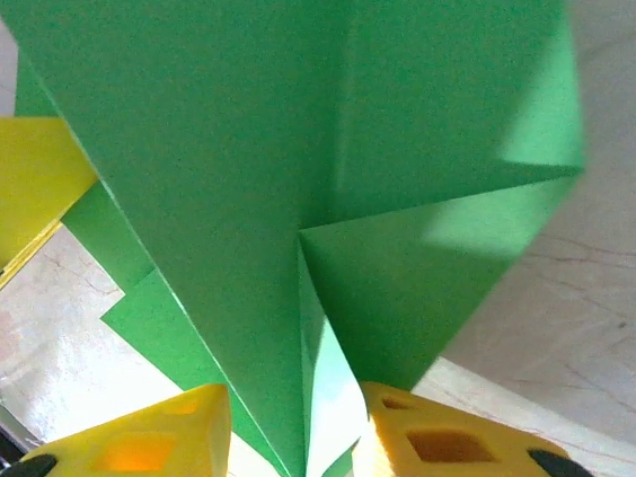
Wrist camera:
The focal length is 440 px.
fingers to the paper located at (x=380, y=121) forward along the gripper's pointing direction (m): 0.019
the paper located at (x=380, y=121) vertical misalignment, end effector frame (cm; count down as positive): -5.5
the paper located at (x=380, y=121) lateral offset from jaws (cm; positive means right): +1.8
